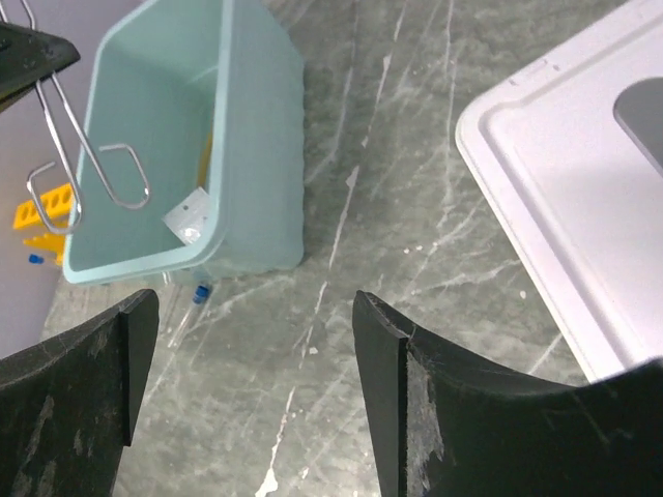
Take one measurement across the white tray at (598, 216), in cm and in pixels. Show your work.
Physical size ~ 22.7 cm
Edges: (580, 34), (580, 361)
Size in the image = 361 - 34 = 327 px
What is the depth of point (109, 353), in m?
0.104
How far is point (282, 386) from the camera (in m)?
0.418
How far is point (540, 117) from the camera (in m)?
0.320
